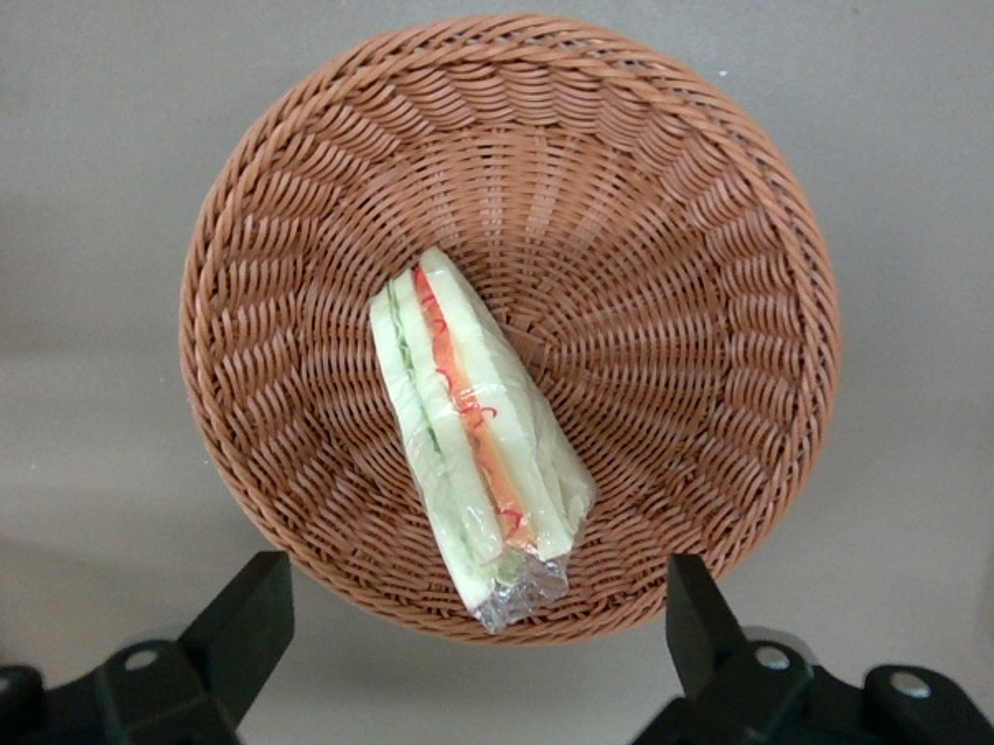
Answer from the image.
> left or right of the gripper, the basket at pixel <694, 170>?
right
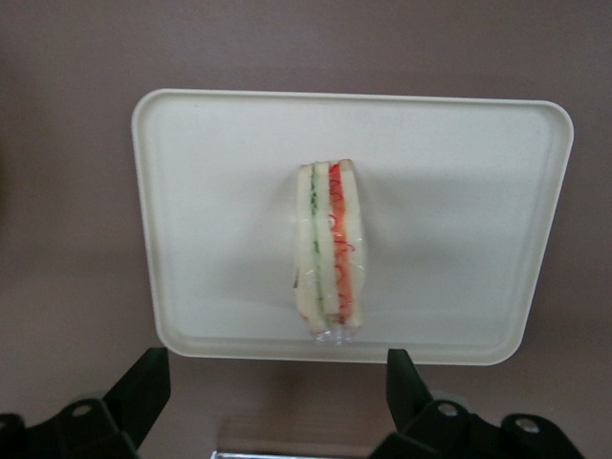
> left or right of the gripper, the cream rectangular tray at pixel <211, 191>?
left
